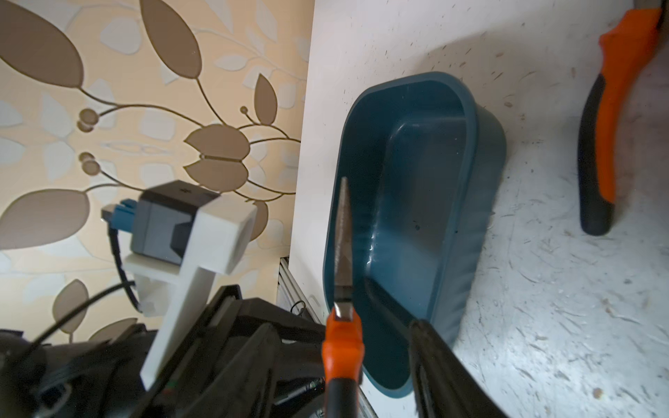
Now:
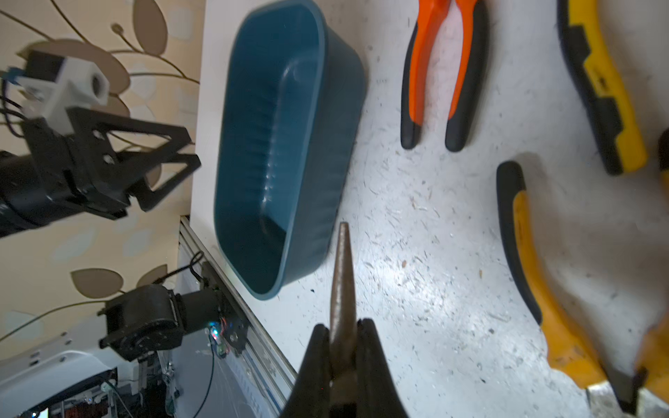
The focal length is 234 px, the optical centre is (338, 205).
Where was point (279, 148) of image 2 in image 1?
[386, 209]
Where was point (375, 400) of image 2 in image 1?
on the gripper
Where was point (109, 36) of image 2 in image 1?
[238, 116]
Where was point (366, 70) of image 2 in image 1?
[506, 131]
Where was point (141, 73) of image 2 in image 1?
[258, 140]
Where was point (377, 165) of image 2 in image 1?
[532, 245]
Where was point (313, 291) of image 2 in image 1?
hidden
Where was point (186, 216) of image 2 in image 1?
[285, 258]
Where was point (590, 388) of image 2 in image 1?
out of view
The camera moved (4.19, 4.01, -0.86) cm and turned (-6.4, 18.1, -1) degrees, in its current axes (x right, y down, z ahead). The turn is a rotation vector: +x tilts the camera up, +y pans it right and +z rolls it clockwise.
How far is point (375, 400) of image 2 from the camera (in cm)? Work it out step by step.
In image 1: it moves with the camera, so can't triangulate
Estimated depth ≈ 5.8 cm
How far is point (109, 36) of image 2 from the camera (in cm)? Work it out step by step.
In image 1: (238, 116)
Lens distortion: small, but non-square pixels can throw off triangulation
Estimated depth ≈ 45.2 cm
